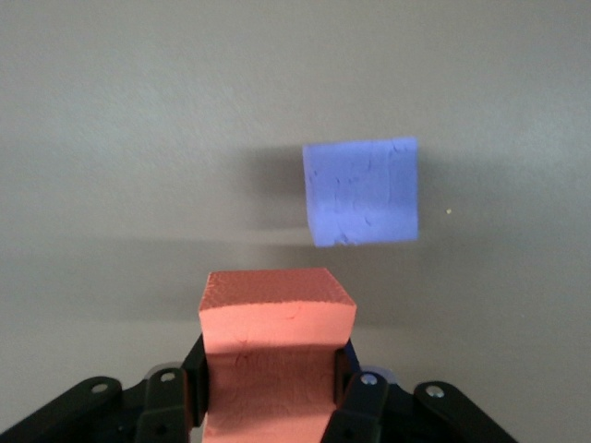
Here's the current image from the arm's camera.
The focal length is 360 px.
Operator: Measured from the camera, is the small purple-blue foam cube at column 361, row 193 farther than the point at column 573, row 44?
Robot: No
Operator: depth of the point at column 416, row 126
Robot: 25.6 centimeters or so.
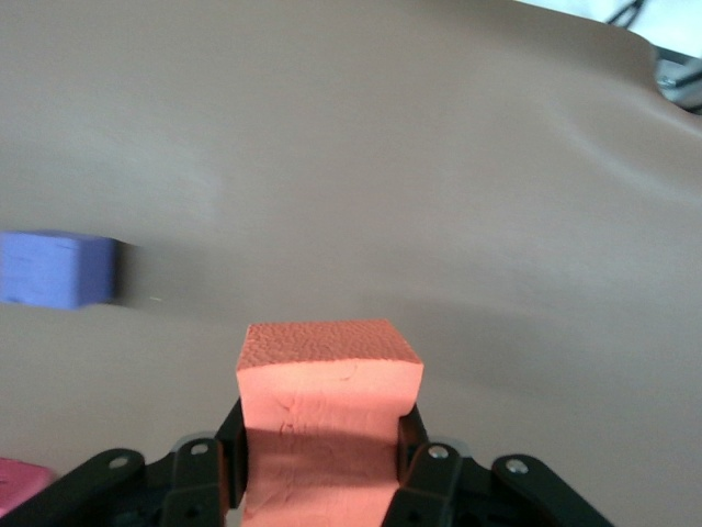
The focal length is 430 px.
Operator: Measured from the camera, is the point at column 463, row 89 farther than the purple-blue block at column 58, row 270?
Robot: Yes
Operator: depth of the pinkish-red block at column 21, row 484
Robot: 39.7 centimeters or so.
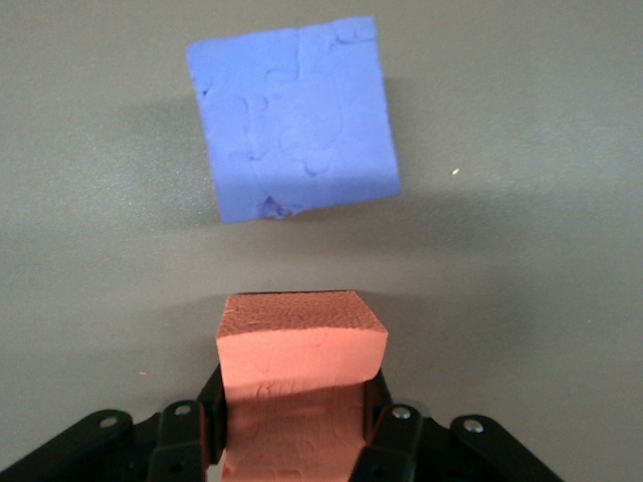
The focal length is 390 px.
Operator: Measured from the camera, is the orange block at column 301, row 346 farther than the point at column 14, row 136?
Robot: No
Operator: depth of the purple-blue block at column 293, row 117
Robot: 12.7 centimeters or so.
